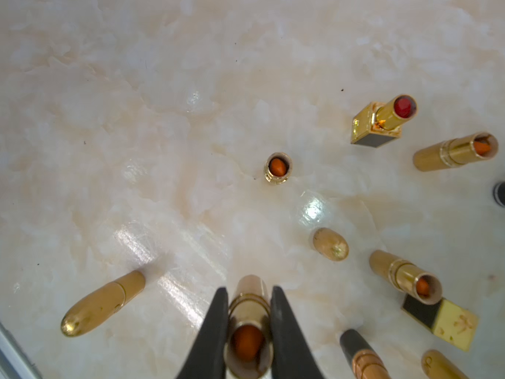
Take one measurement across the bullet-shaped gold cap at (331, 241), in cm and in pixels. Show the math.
True size ≈ 2.0 cm
Edge pixels: (322, 255), (338, 233)
Size in the image = √((338 − 322)² + (255 − 233)²) = 27 px
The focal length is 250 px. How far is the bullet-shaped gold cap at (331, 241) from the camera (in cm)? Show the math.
Depth = focal length × true size / size in the image = 250 × 2.0 / 27 = 18.5 cm
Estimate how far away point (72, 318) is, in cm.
13.8
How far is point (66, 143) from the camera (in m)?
0.231
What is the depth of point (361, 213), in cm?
20.6
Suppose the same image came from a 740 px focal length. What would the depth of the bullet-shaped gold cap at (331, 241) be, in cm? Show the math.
Depth = focal length × true size / size in the image = 740 × 2.0 / 27 = 54.8 cm
